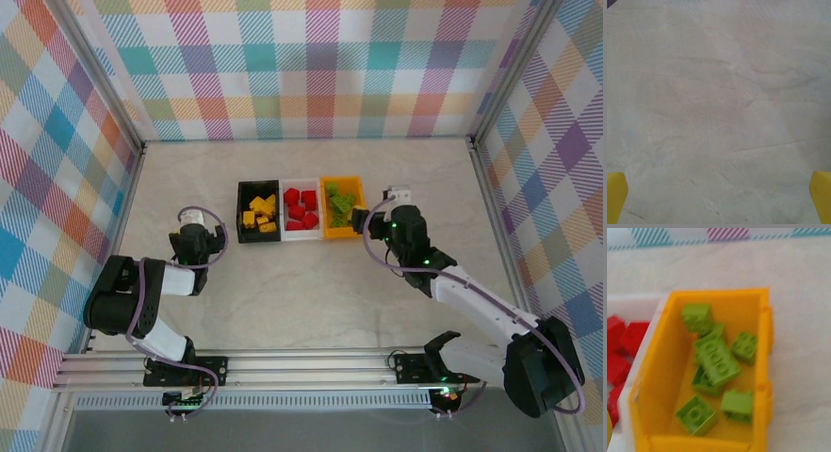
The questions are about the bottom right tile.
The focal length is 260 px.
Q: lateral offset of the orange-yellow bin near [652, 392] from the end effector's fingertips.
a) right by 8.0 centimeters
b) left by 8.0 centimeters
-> b) left by 8.0 centimeters
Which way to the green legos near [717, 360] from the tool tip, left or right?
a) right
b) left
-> b) left
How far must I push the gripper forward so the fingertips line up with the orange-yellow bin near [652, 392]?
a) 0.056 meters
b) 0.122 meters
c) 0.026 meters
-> b) 0.122 meters
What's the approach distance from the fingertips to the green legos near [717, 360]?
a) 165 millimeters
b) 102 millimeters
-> a) 165 millimeters
